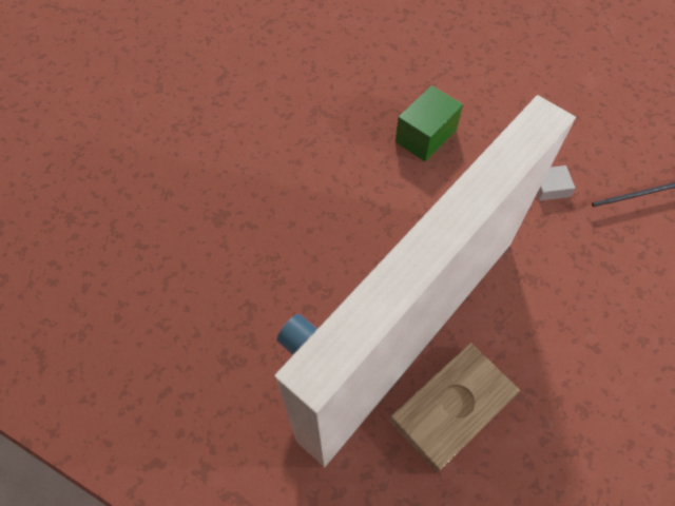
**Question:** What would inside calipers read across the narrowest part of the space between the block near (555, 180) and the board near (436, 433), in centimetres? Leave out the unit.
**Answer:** 11.7

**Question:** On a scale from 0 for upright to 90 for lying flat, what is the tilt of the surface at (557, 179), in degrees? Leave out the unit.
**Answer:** 90

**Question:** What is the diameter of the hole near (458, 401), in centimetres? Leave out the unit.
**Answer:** 1.8

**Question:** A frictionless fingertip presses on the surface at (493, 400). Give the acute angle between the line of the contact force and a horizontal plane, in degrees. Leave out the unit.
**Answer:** 90

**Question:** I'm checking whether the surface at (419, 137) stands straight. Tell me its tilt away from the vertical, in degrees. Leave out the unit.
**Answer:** 1

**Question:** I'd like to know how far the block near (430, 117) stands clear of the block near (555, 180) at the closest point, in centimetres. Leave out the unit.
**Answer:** 6.1

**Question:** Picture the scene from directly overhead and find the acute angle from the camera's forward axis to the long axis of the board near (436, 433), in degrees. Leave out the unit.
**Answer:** 49

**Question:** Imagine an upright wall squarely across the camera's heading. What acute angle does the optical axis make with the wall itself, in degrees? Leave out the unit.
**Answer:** 28

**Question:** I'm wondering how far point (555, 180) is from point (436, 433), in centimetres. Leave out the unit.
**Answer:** 18.4

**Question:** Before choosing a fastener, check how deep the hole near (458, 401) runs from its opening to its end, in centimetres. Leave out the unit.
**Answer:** 0.4

